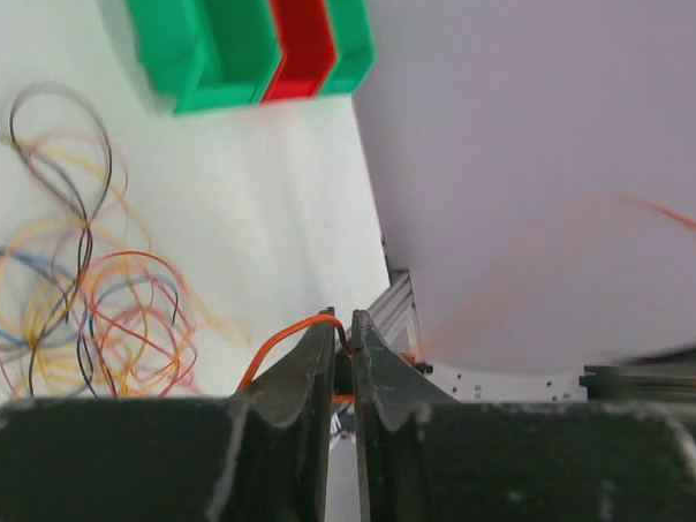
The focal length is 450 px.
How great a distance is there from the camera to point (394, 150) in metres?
0.849

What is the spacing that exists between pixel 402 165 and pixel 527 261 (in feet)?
0.945

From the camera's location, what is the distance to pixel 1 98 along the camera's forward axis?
32.3 centimetres

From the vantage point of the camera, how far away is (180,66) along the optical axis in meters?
0.402

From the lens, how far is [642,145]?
669 mm

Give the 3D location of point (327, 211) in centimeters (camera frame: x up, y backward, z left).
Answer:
(7.6, -69.2, 3.1)

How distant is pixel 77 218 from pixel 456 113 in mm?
618

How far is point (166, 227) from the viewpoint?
0.440 meters

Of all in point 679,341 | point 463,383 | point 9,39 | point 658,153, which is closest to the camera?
point 9,39

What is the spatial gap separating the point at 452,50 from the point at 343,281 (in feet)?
1.385

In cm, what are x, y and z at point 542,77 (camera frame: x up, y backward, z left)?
(28.5, -69.6, -30.3)

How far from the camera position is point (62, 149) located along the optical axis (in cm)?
35.8

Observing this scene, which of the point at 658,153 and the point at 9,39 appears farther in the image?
the point at 658,153

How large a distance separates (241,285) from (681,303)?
695mm

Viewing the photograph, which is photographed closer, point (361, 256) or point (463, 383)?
point (463, 383)

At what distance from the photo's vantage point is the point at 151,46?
412 mm

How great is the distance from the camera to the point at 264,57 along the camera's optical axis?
482mm

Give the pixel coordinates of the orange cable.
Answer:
(275, 342)
